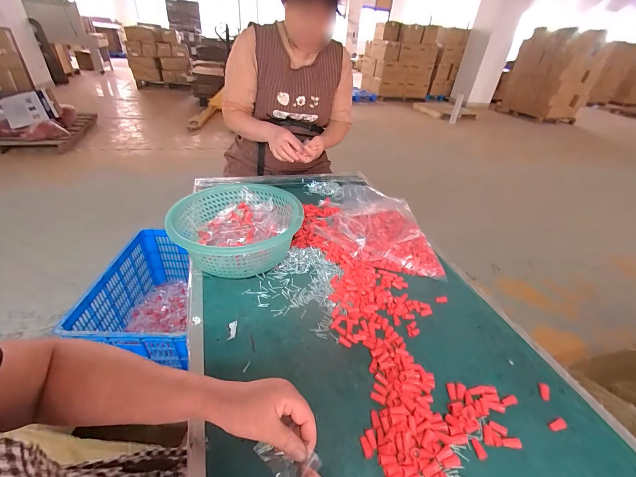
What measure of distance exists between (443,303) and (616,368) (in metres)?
0.85

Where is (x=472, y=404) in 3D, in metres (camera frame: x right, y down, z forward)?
(0.228, 0.245, 0.427)

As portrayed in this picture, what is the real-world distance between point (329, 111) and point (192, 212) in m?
0.76

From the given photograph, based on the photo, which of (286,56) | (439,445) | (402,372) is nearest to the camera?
(439,445)

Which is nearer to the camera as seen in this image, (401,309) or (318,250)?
(401,309)

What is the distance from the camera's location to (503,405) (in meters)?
0.43

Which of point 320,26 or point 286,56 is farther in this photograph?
point 286,56

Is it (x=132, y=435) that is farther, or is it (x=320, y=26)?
(x=320, y=26)

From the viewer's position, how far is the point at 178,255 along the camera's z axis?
1.57 m

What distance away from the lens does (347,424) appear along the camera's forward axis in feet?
1.29

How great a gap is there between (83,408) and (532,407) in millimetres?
591

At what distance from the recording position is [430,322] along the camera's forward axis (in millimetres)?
562

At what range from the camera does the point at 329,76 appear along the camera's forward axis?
1.09m

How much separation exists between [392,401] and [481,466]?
12.5cm

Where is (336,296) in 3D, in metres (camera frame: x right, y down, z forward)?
(0.038, 0.117, 0.582)

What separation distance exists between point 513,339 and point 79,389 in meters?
0.67

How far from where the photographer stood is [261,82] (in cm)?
101.0

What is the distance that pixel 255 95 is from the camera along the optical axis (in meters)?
1.05

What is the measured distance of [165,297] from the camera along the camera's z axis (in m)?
1.49

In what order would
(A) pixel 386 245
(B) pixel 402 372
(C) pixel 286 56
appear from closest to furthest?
(B) pixel 402 372, (A) pixel 386 245, (C) pixel 286 56

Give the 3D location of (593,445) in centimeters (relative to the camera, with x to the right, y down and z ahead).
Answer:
(37.6, 28.2, 39.4)

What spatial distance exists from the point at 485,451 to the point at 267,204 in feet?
2.00

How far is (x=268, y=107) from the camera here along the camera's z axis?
105.8 centimetres
